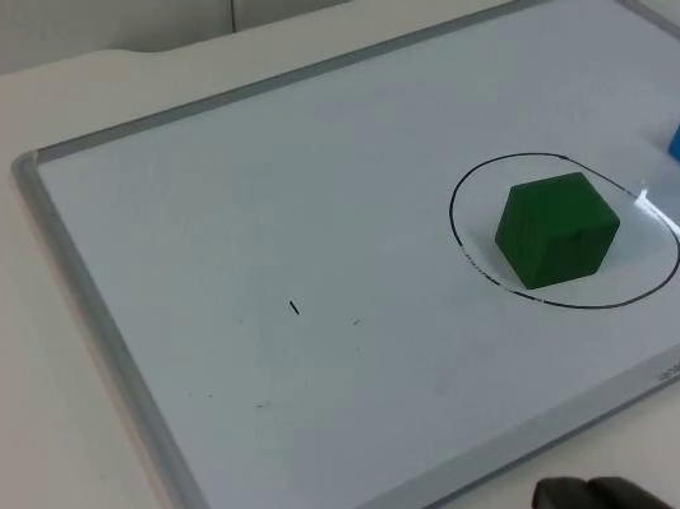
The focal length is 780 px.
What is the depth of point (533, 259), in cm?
50.0
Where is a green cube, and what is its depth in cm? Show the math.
Location: (558, 228)
Opposite edges: (497, 243), (615, 215)
Size in pixels = √((615 - 497)² + (243 - 215)²) = 121 px
Physical size ≈ 7.4 cm
Distance = focal length × physical size / size in pixels = 780 × 7.4 / 121 = 47.7 cm
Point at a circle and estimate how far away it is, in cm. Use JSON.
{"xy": [643, 260], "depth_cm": 53.1}
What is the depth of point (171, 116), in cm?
64.7
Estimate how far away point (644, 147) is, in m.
0.611
